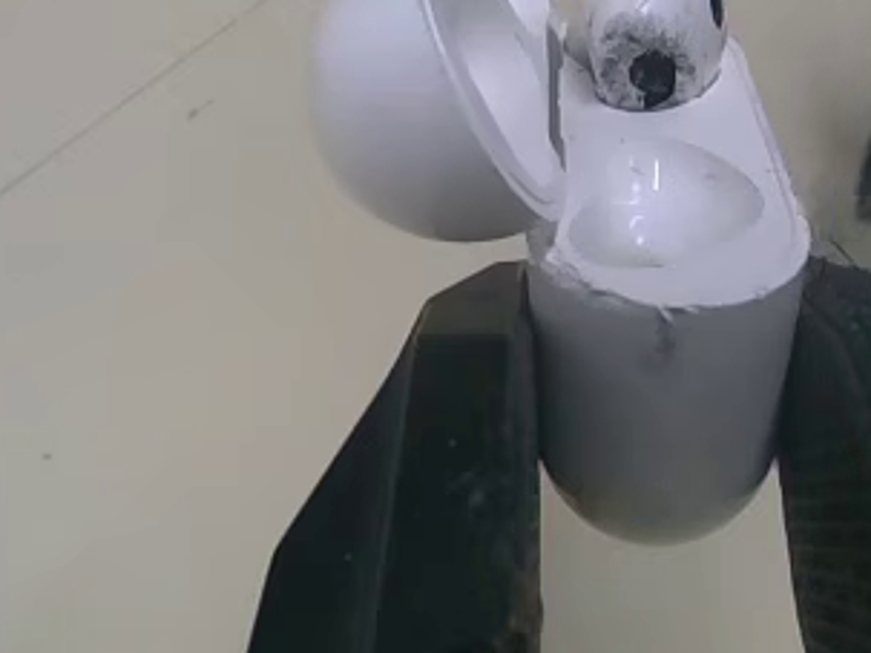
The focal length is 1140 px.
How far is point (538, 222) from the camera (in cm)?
8.1
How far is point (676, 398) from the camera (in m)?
0.08
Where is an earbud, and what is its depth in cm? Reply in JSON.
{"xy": [653, 1], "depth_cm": 8.7}
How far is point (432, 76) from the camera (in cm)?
7.6
